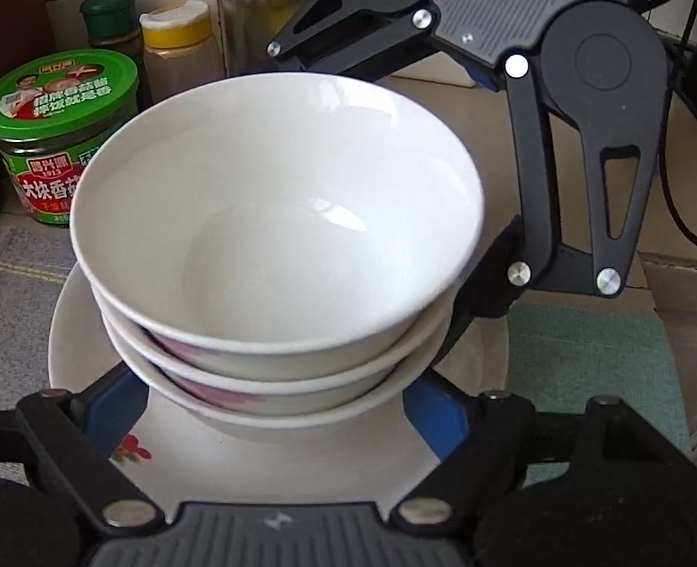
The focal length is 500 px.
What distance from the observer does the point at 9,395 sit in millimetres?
196

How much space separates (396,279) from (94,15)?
28.7cm

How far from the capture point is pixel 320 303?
0.145 metres

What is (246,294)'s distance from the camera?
5.73 inches

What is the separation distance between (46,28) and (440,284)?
37.1 centimetres

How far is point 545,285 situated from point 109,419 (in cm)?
12.4

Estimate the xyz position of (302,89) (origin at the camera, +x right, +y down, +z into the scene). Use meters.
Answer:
(-0.014, -0.062, 0.152)

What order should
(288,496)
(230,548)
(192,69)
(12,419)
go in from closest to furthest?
(230,548), (12,419), (288,496), (192,69)

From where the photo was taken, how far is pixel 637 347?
9.02 inches

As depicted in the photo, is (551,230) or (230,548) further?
(551,230)

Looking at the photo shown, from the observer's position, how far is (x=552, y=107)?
132 millimetres

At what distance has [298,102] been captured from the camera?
153 millimetres

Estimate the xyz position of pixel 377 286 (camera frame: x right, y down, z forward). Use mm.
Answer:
(9, 1, 147)

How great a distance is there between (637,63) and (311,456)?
16.3 cm

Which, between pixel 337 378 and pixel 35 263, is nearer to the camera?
pixel 337 378

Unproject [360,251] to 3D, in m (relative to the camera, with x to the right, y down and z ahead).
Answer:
(0.004, -0.010, 0.156)

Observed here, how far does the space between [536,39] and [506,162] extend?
0.686 ft

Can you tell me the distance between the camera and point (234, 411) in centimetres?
10.4

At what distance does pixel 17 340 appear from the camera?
0.217 meters

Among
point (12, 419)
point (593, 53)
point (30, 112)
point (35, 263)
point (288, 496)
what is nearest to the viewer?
point (12, 419)

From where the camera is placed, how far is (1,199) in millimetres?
281

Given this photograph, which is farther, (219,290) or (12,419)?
(219,290)

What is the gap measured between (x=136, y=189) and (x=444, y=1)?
117 mm
